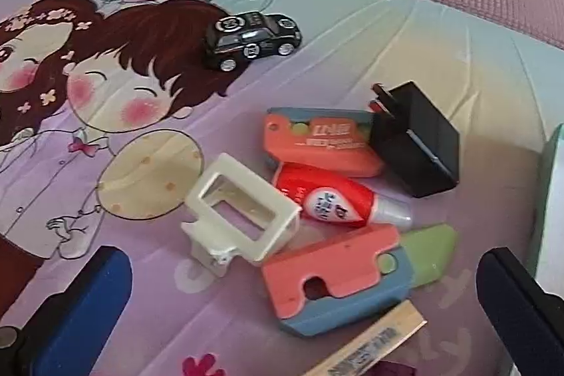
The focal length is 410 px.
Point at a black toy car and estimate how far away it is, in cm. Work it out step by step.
Pixel: (252, 39)
Edges: (243, 12), (256, 59)
Size in the image = sqrt((256 - 243)^2 + (59 - 12)^2) = 49 px
Actual size ≈ 3.5 cm
Distance = focal length * actual size / size in the image = 410 * 3.5 / 49 = 29.3 cm
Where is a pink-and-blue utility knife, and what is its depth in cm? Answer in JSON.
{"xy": [337, 275], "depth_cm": 18.0}
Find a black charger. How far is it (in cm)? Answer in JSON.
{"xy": [414, 142], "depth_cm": 19.8}
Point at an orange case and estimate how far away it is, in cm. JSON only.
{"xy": [317, 136], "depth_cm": 22.7}
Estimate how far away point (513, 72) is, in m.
0.294
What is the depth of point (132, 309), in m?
0.177
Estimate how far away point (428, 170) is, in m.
0.208
